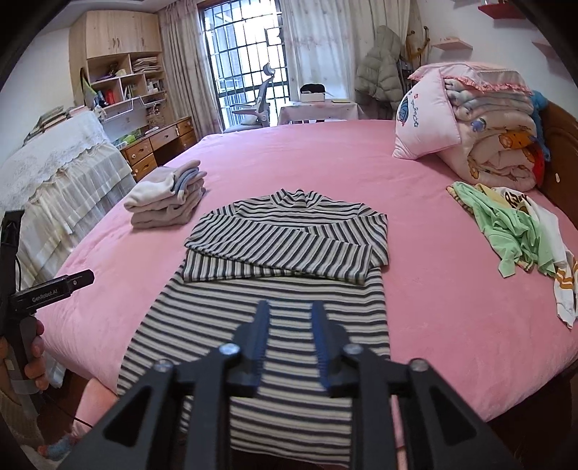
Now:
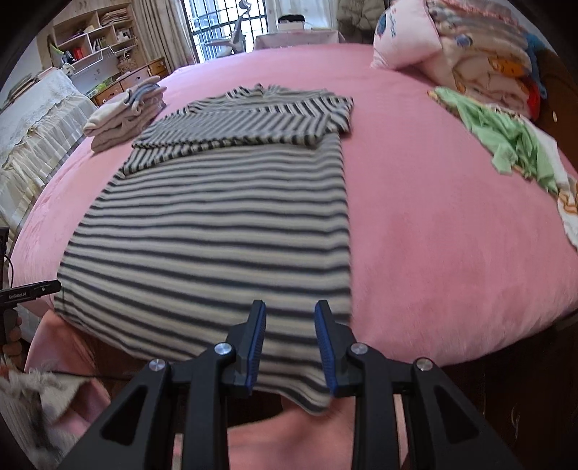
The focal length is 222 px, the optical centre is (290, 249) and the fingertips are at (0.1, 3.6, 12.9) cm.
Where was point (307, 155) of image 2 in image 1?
[357, 295]
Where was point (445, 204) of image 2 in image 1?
[456, 331]
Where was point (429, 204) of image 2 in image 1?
[445, 333]
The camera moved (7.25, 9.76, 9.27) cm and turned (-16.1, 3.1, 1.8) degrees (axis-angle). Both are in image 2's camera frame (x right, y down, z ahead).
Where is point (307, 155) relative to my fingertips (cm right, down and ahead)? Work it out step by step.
In image 1: (357, 295)
Lens distortion: too large to triangulate
Depth ≈ 27.7 cm
Right of the camera ≈ 2.3 cm
Down from the camera ≈ -12.4 cm
Offset = (right, down, depth) − fingertips = (2.3, -12.4, 27.7) − (0.1, 3.6, 12.9) = (2.2, -16.0, 14.8) cm
Between the fingers? no
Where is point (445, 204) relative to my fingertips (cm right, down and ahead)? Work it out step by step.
In image 1: (456, 331)
Lens distortion: too large to triangulate
Depth ≈ 21.4 cm
Right of the camera ≈ 18.6 cm
Down from the camera ≈ -5.4 cm
Offset = (right, down, depth) − fingertips = (18.6, -5.4, 21.4) − (0.1, 3.6, 12.9) = (18.5, -9.0, 8.5) cm
Between the fingers? no
